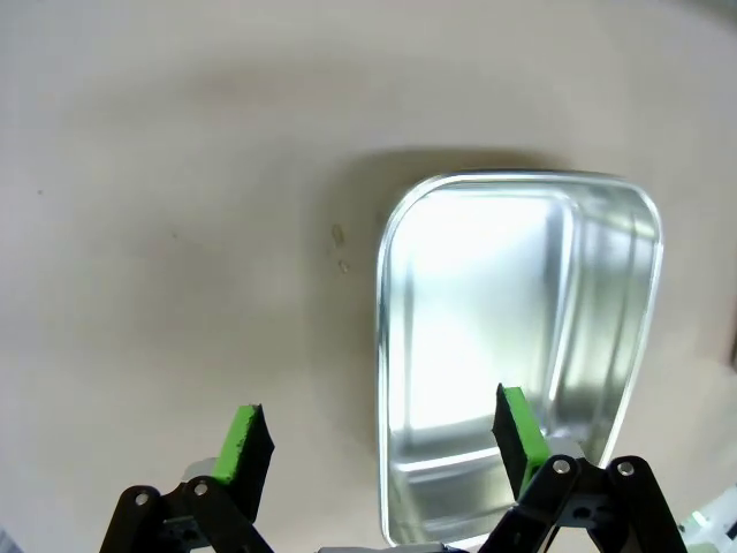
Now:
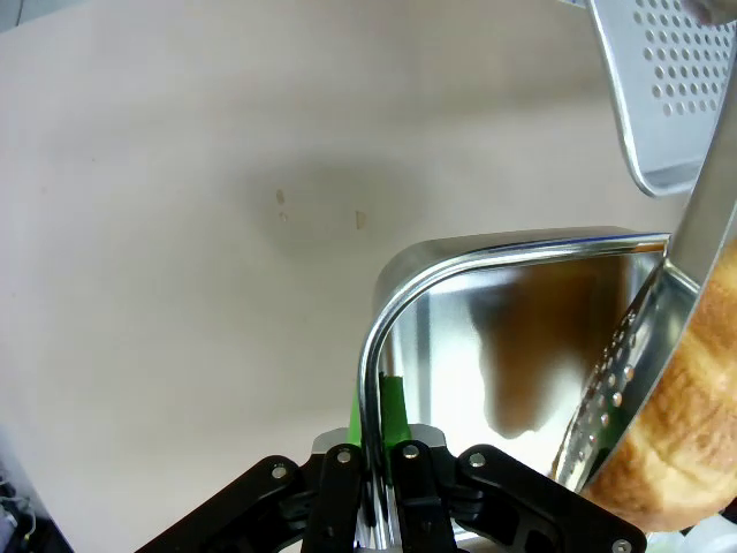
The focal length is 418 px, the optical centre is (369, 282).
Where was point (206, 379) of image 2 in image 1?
hidden
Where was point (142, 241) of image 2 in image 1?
[126, 312]
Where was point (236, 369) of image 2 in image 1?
[283, 468]
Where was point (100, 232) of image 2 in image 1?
[64, 300]
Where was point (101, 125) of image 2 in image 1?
[46, 137]
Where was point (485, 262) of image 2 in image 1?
moved
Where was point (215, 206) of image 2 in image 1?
[235, 256]
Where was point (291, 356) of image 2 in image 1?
[358, 448]
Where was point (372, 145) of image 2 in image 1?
[476, 150]
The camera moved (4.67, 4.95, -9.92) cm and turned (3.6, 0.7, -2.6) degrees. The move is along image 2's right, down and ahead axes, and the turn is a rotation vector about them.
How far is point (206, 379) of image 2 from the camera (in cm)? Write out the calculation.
In image 1: hidden, so can't triangulate
Estimated depth ≈ 30.9 cm
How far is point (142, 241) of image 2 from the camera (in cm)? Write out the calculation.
In image 1: (126, 312)
Lens distortion: too large to triangulate
Estimated depth ≈ 27.1 cm
